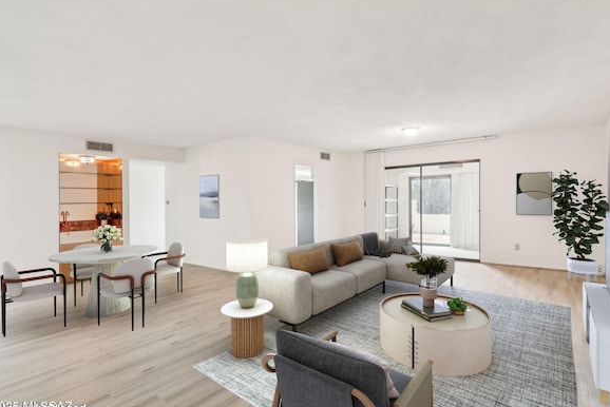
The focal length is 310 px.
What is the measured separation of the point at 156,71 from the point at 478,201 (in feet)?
20.9

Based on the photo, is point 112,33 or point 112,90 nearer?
point 112,33

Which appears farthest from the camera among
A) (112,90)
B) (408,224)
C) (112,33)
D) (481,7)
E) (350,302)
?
(408,224)

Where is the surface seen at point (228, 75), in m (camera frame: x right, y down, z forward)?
(-0.75, -1.27, 3.13)

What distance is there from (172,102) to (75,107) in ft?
4.12

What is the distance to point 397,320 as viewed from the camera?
103 inches

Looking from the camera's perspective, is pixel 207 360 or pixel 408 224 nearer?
pixel 207 360

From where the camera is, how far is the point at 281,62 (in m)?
2.83

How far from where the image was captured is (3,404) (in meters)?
2.26

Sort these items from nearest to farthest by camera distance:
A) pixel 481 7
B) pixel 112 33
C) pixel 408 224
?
pixel 481 7 < pixel 112 33 < pixel 408 224

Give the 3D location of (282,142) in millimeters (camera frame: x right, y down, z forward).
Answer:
(-464, -1277, 6597)

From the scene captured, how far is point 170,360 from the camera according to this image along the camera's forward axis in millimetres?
2794

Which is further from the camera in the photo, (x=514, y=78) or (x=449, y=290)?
(x=449, y=290)

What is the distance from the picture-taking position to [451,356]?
2.39 m

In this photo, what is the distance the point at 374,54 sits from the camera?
2.64m

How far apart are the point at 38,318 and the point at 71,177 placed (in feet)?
11.9

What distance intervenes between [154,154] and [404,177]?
5714 mm

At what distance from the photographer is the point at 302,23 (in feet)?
7.18

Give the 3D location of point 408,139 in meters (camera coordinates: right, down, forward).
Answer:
(2.17, -1.32, 6.40)

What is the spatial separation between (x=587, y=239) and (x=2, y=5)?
7138 mm

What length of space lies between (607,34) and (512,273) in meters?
4.29

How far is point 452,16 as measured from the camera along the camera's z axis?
206 cm

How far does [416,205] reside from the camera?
7.39 meters
